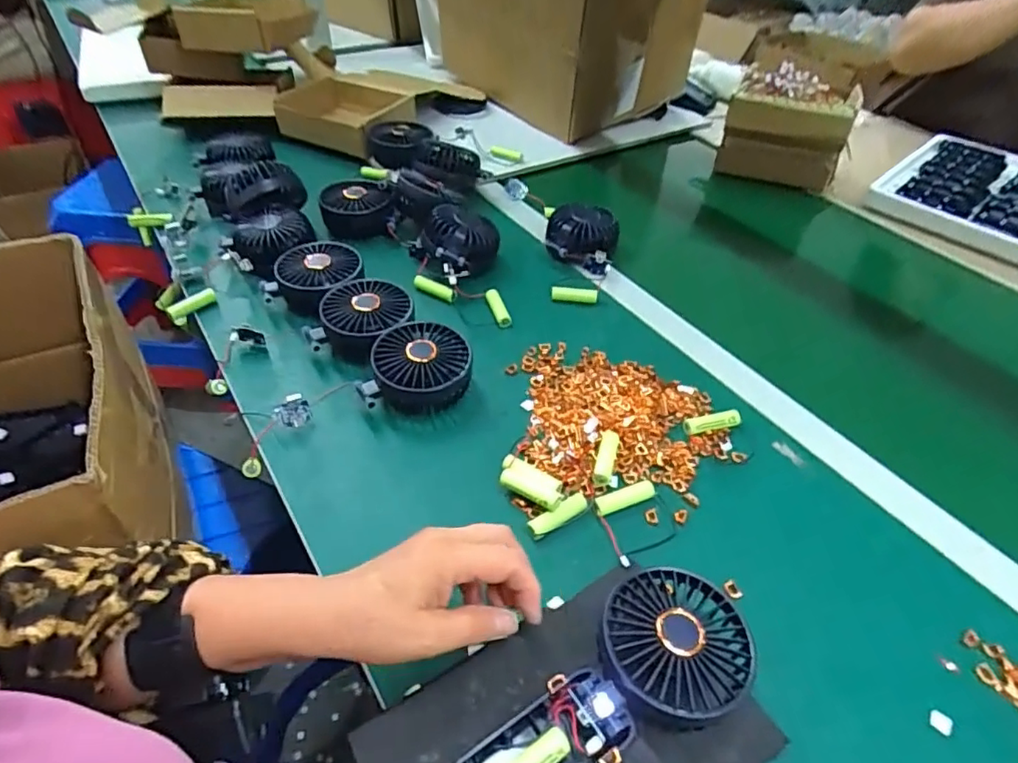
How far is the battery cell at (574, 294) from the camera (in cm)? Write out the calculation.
Edge pixels: (550, 293), (598, 297)
Physical size ~ 5.2 cm
Size in the image = sqrt((598 - 550)**2 + (297 - 293)**2) = 48 px
Focal length ~ 580 px
Distance = focal length * physical size / size in the image = 580 * 5.2 / 48 = 62.8 cm
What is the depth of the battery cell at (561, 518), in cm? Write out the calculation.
Edge pixels: (531, 532), (587, 499)
Physical size ~ 4.9 cm
Size in the image = sqrt((587 - 531)**2 + (532 - 499)**2) = 65 px
Distance = focal length * physical size / size in the image = 580 * 4.9 / 65 = 43.7 cm
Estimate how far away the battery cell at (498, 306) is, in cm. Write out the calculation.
Edge pixels: (489, 289), (507, 327)
Physical size ~ 4.5 cm
Size in the image = sqrt((507 - 489)**2 + (327 - 289)**2) = 42 px
Distance = focal length * physical size / size in the image = 580 * 4.5 / 42 = 62.1 cm
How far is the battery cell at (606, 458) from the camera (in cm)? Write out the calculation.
Edge pixels: (612, 430), (599, 485)
Physical size ~ 4.6 cm
Size in the image = sqrt((612 - 599)**2 + (485 - 430)**2) = 57 px
Distance = focal length * physical size / size in the image = 580 * 4.6 / 57 = 46.8 cm
